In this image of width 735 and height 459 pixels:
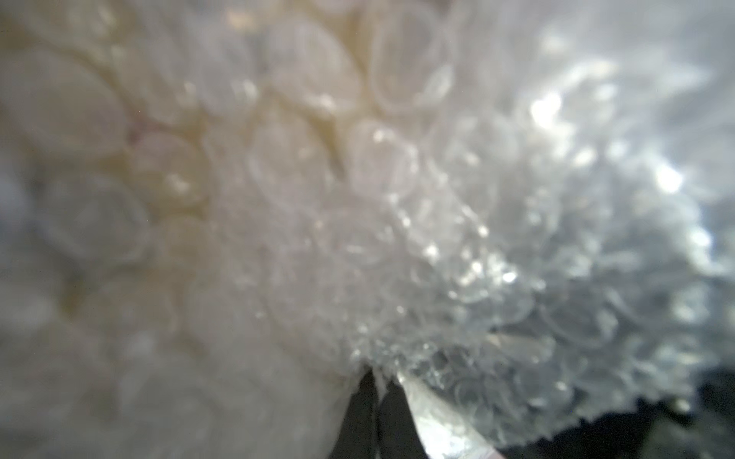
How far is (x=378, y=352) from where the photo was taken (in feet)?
0.274

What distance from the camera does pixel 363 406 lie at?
7.0 centimetres

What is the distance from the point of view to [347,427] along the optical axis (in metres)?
0.064

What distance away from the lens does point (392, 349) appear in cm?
8.4

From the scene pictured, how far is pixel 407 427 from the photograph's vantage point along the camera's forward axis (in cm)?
6.4

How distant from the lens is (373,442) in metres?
0.061

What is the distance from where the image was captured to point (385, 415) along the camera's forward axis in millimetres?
67
